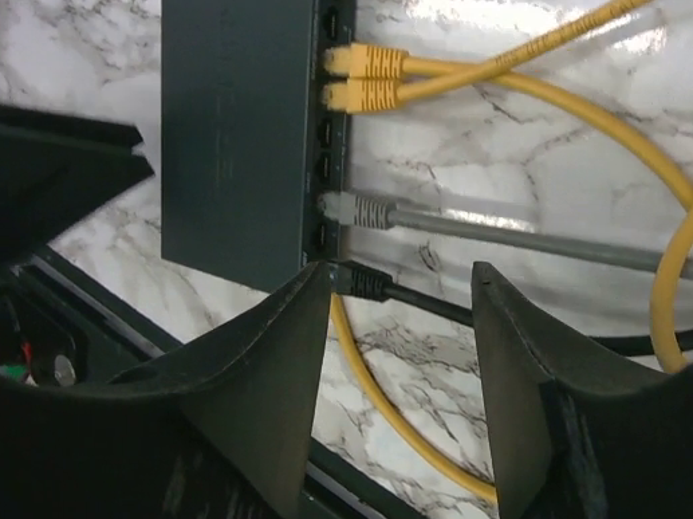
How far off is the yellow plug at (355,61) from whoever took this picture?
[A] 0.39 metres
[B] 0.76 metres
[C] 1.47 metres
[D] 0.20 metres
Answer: D
